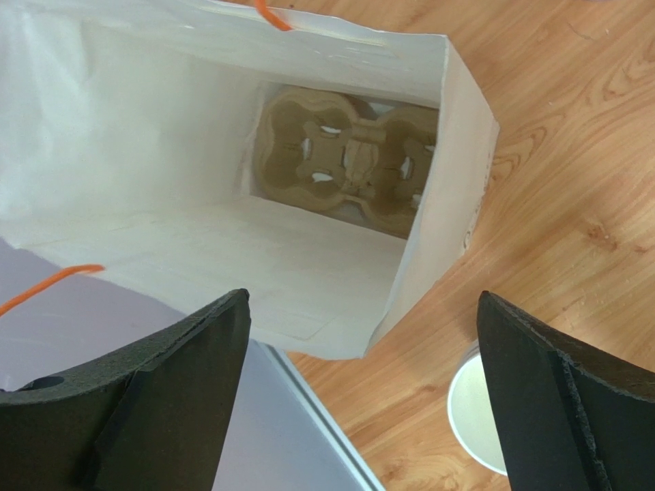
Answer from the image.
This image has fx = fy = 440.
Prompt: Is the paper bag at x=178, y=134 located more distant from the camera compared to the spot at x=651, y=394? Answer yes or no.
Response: yes

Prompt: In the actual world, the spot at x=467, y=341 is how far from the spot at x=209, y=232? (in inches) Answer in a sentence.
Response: The estimated distance from the spot at x=209, y=232 to the spot at x=467, y=341 is 10.1 in.

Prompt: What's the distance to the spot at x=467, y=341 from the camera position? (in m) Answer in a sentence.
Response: The z-distance from the camera to the spot at x=467, y=341 is 0.409 m.

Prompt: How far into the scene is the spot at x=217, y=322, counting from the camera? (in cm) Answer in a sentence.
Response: The spot at x=217, y=322 sits 11.8 cm from the camera.

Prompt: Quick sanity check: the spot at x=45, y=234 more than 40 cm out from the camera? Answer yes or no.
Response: no

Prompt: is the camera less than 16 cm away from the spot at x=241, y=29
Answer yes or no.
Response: no

